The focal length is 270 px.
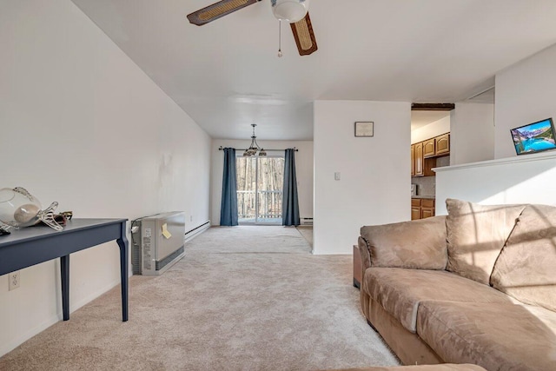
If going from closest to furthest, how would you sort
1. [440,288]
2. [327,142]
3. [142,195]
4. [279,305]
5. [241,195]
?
1. [440,288]
2. [279,305]
3. [142,195]
4. [327,142]
5. [241,195]

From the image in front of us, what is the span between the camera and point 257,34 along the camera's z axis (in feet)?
7.77

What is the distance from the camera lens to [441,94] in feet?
12.6

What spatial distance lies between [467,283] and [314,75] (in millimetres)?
2585

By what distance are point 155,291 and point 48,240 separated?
142 centimetres

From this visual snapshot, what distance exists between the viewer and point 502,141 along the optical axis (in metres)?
3.15

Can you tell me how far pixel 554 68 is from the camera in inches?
102

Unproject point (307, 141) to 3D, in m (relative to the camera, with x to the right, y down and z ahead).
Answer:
(0.81, -1.23, 7.46)

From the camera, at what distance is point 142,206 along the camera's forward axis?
3182 millimetres

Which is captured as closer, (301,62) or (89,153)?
(89,153)

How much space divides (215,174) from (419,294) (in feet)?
21.1

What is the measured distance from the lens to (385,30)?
2.33 m

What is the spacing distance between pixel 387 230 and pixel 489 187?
1.33m

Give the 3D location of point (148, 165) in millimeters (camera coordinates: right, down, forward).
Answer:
(-1602, -248, 3342)

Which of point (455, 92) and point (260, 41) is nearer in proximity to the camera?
point (260, 41)

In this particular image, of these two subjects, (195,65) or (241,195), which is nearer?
(195,65)

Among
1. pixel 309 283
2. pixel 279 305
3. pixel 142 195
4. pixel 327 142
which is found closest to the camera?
pixel 279 305

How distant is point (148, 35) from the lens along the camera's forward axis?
2.39m

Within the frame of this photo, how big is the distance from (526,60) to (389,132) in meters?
1.66

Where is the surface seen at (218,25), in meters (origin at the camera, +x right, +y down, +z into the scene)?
(-0.49, -1.33, 2.24)

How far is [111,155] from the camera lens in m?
2.53

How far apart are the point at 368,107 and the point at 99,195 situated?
12.1ft

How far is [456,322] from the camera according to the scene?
1.10m
